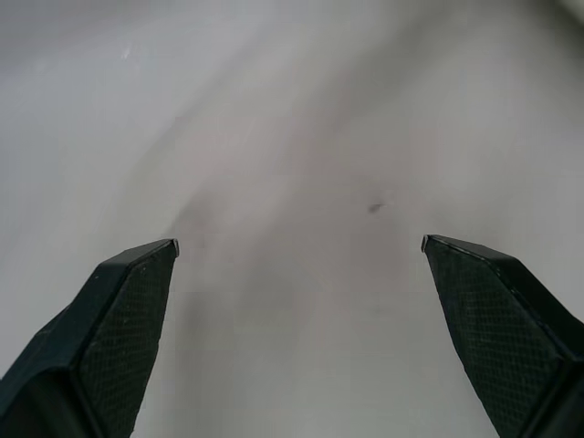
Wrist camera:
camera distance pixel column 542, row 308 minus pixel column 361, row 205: -5.9 centimeters.
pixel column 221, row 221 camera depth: 12.1 centimeters.
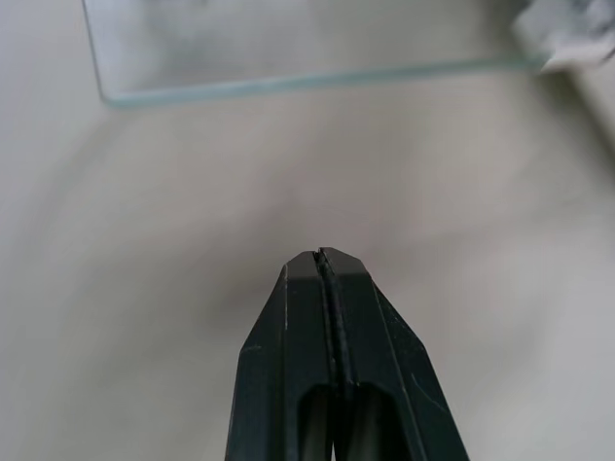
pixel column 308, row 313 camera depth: 6.6 centimeters.
